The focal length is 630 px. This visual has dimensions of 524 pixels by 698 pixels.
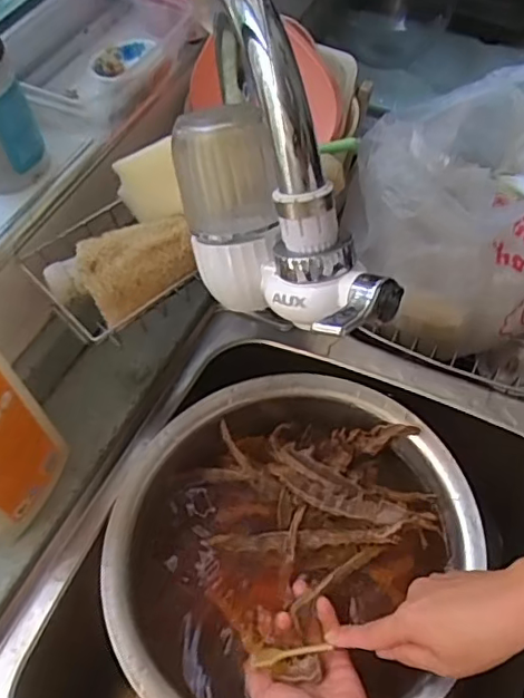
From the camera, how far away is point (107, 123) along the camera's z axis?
21.47 inches

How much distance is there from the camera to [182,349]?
622 millimetres

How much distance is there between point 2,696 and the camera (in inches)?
18.33

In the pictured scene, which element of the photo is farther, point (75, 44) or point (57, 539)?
point (75, 44)

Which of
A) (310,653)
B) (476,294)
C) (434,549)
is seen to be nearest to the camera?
(310,653)

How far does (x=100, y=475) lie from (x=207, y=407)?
0.348 ft

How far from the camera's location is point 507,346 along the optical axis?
68.1 cm

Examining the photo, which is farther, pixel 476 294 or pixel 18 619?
pixel 476 294

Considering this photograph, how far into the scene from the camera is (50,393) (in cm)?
58.0

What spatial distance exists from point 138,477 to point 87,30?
0.42 meters

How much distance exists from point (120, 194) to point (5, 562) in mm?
292

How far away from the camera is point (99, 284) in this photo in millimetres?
451

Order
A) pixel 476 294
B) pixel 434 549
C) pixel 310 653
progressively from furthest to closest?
pixel 476 294 > pixel 434 549 > pixel 310 653

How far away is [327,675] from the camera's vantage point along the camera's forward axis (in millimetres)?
464

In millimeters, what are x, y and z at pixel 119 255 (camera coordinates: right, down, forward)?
(-100, -66, 459)

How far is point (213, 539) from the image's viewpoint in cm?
55.2

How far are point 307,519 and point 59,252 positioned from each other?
30.2 centimetres

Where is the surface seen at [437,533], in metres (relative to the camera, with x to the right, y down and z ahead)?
(0.152, 0.159, 0.528)

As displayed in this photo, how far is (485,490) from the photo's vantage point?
23.29 inches

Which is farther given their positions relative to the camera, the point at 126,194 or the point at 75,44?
the point at 75,44

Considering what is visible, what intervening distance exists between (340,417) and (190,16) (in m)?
0.39

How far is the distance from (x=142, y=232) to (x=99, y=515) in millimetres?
241

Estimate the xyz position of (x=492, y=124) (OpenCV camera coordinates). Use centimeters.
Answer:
(25.7, -25.0, 67.5)
